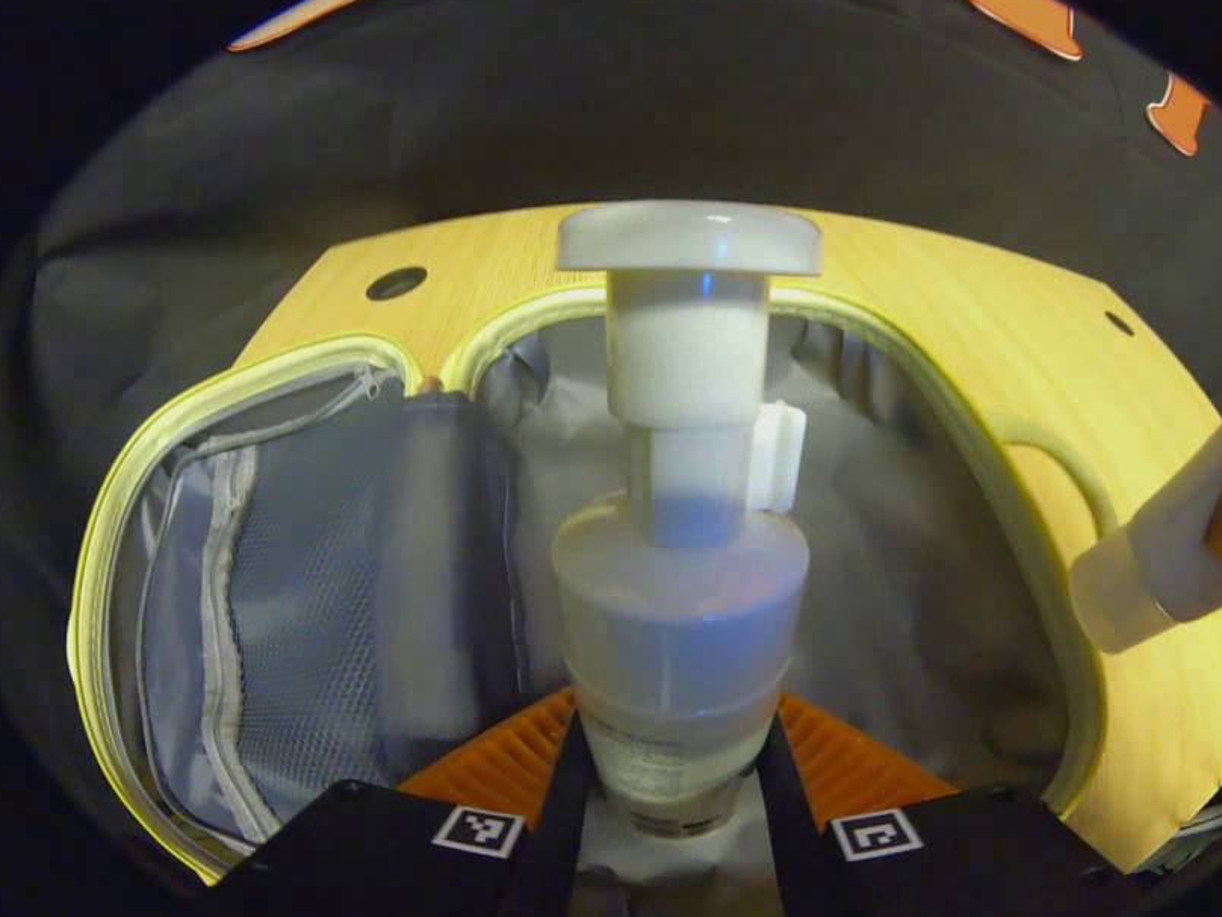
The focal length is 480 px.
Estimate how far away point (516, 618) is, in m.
0.177
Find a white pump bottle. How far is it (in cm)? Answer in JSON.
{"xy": [682, 553], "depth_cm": 8.2}
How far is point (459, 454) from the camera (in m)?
0.162
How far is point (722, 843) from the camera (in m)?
0.126
